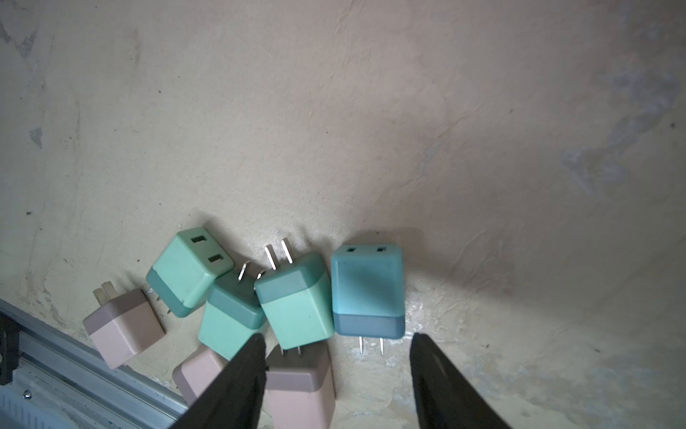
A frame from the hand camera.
[request] What's the extra depth of the spot at pixel (215,232) beyond the floor near (370,111)?
[reply] By about 0.039 m.
[request] Camera distance of the mint plug near (297,301)?
[reply] 0.146 m or so.
[request] Distance between the floor near (370,111) and the spot at pixel (594,309) please
[reply] My estimate is 0.162 m.
[request] How much farther away does the spot at pixel (162,327) sit than the spot at pixel (187,103)?
[reply] by 0.034 m
[request] What is the depth value of the spot at pixel (426,393)?
[reply] Close to 0.083 m.
